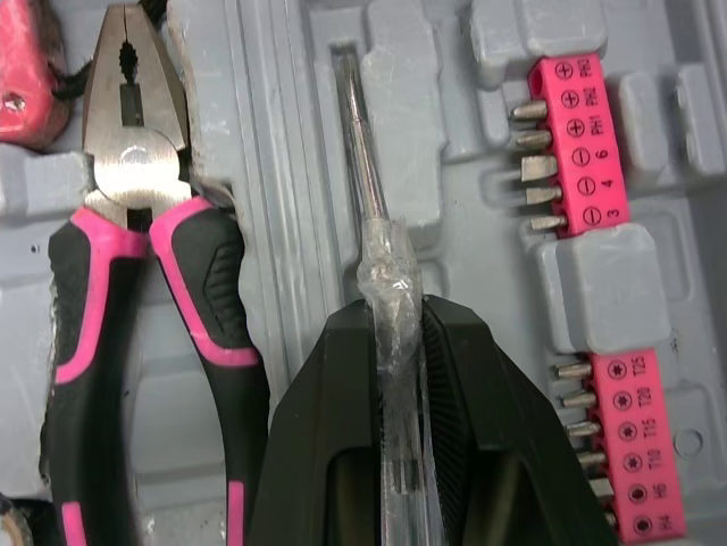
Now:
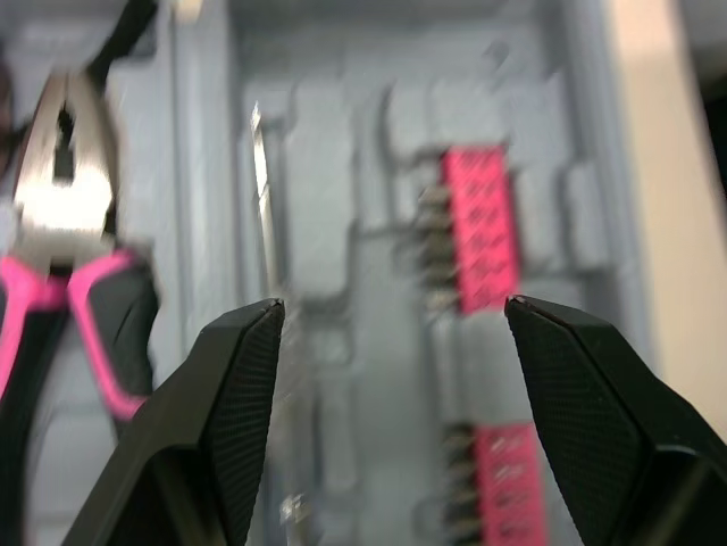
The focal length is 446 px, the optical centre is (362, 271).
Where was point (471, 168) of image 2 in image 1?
[568, 78]
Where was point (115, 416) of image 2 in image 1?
[211, 368]
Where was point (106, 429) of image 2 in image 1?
[198, 384]
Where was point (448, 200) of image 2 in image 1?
[543, 115]
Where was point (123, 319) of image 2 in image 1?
[210, 265]
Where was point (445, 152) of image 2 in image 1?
[536, 64]
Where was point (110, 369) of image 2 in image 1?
[202, 318]
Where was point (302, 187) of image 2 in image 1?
[386, 111]
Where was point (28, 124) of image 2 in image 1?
[88, 68]
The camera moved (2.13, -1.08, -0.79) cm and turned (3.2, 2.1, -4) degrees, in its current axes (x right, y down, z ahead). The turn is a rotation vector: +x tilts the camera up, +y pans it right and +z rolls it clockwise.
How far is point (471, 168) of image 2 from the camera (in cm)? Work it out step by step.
Same point in image 1: (568, 78)
Lens distortion: small
With the camera's turn undone = (568, 78) rotated by (-3.2, -2.1, 4) degrees = (556, 123)
Parallax in x = 556 − 471 = 85 px
Pixels from centre = 556 − 362 = 194 px
Depth = (focal length × move right − pixels from centre × move ahead) / parallax = (446 × 2.13 − 194 × (-0.79)) / 85 = (949.98 − (-153.26)) / 85 = 1103.24 / 85 = 13.0 cm
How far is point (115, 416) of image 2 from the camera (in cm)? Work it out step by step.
Same point in image 1: (211, 368)
Lens distortion: small
With the camera's turn undone = (211, 368) rotated by (-3.2, -2.1, 4) degrees = (183, 384)
Parallax in x = 183 − 115 = 68 px
Pixels from centre = 183 − 362 = -179 px
Depth = (focal length × move right − pixels from centre × move ahead) / parallax = (446 × 2.13 − (-179) × (-0.79)) / 68 = (949.98 − 141.41) / 68 = 808.57 / 68 = 11.9 cm
